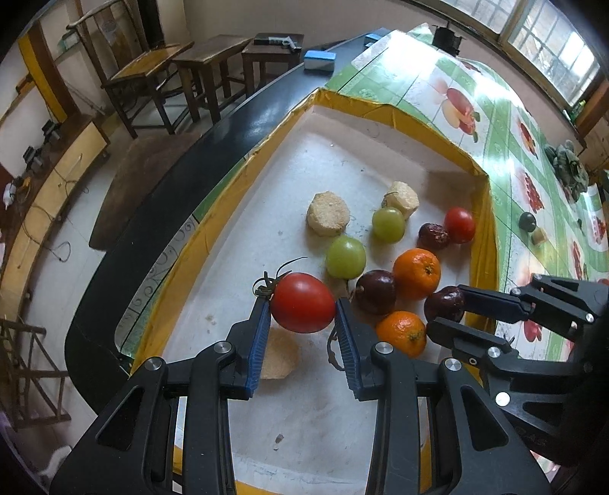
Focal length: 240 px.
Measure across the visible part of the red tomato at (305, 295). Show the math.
Real span ~ 3.0 cm
Edges: (293, 332), (313, 276)
Span in the image = sqrt((313 - 293)**2 + (332 - 276)**2) = 59 px
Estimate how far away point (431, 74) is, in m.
0.232
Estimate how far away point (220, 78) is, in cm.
117.2
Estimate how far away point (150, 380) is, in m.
0.056
